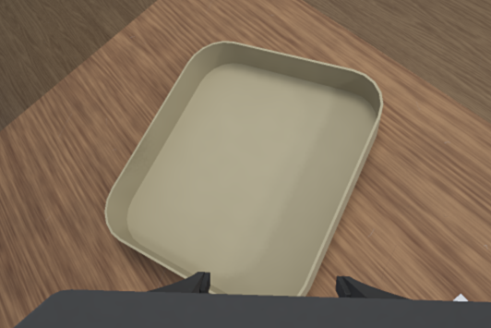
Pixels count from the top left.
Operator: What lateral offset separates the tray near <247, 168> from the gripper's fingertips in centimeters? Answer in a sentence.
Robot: Relative to the jaws, the side-to-side position of the tray near <247, 168> is 1.7 cm to the left.
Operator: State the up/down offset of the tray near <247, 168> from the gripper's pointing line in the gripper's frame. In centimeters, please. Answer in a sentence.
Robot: The gripper's vertical error to the tray near <247, 168>, expressed in its own frame, is 1.1 cm up.
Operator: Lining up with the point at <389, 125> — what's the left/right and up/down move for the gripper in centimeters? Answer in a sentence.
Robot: The in-plane displacement between the gripper axis and the point at <389, 125> amounts to 14.3 cm to the right and 6.2 cm up.
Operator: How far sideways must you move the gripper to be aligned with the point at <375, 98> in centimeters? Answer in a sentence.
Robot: The side-to-side move that centers the gripper on the point at <375, 98> is 12.3 cm to the right.
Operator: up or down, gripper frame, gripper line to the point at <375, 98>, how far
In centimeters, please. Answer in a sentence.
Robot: To line the gripper up with the point at <375, 98> in its own frame, it must move 9.1 cm up.
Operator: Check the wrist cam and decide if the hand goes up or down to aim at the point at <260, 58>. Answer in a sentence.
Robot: Seen from the hand camera, aiming at the point at <260, 58> calls for a shift up.
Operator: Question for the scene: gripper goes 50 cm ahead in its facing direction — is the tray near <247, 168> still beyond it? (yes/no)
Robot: No.
